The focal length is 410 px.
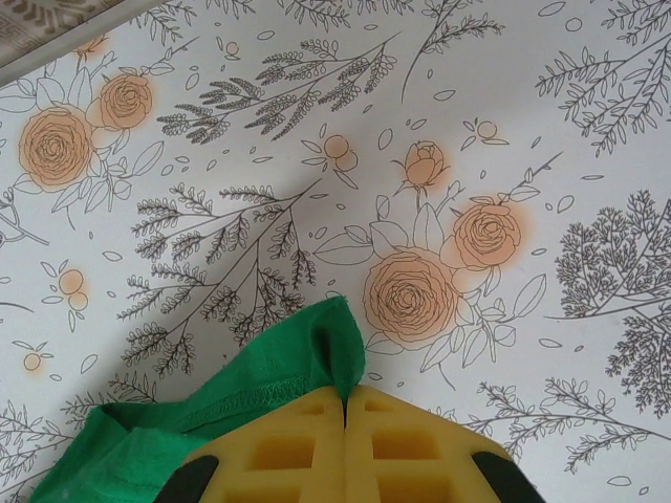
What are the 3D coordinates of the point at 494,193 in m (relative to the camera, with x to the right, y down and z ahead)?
(0.065, -0.024, 0.170)

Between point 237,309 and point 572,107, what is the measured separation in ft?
0.54

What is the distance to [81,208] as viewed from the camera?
192 millimetres

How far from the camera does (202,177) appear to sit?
0.18 metres

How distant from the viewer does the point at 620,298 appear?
16.2 cm

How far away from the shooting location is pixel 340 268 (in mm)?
176

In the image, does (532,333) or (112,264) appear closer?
(532,333)

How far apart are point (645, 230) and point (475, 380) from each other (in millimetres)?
91

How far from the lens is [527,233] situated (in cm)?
16.8

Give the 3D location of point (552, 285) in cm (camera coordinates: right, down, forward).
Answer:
(8.7, 1.4, 16.6)

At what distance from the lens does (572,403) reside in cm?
16.3

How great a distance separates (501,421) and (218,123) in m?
0.18

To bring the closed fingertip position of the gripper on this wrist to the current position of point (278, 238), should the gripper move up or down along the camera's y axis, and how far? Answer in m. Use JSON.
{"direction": "up", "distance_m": 0.041}

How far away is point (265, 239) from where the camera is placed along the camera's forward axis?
0.18m

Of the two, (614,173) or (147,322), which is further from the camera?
(147,322)

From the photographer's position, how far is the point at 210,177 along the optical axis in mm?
185

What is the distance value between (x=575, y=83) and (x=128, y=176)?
0.657 ft

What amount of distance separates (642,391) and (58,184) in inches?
10.68

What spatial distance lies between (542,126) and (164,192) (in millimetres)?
168

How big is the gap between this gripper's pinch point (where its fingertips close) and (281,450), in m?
0.02

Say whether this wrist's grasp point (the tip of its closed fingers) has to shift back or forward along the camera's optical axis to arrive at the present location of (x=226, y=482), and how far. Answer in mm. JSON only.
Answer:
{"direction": "back", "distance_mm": 36}

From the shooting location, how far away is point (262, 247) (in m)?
0.18

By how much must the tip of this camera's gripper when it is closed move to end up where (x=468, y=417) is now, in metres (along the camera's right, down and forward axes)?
(0.052, 0.033, 0.075)

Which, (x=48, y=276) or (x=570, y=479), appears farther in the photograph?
(x=48, y=276)

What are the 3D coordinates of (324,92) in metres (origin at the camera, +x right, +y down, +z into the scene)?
(-0.006, -0.070, 0.180)
